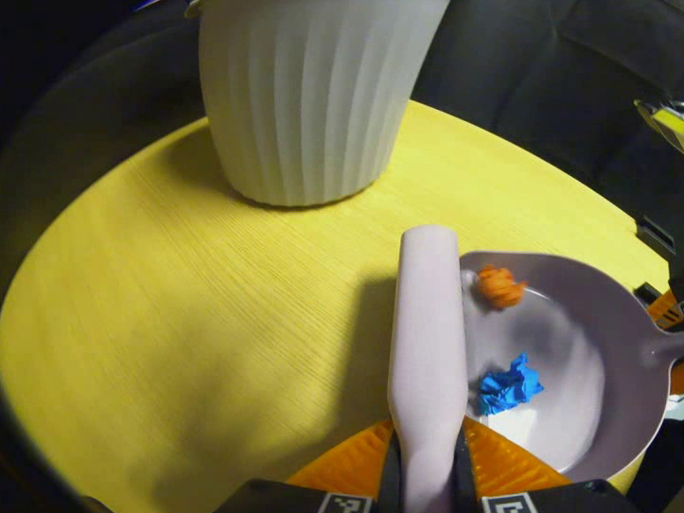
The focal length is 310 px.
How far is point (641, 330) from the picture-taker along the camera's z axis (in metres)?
0.14

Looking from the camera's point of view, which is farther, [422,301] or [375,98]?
[375,98]

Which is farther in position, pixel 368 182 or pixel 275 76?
pixel 368 182

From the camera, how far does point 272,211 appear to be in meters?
0.29

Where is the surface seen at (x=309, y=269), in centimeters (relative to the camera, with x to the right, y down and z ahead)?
(-2.7, 1.1, 24.6)

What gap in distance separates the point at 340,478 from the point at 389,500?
0.068ft

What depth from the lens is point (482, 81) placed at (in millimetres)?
475

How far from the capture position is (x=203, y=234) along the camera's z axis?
10.66 inches

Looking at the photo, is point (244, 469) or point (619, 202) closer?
point (244, 469)

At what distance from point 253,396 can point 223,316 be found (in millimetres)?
72

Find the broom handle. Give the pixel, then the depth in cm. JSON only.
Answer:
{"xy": [425, 333], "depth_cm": 12.1}

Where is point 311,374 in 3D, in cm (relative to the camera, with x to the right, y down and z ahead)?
(-2.4, 8.9, 19.1)

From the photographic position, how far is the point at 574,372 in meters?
0.16

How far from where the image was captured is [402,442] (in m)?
0.10

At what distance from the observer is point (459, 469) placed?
2.96 inches

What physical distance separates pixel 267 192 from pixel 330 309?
0.442ft

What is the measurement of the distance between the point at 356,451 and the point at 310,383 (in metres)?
0.09

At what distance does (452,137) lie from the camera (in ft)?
1.27
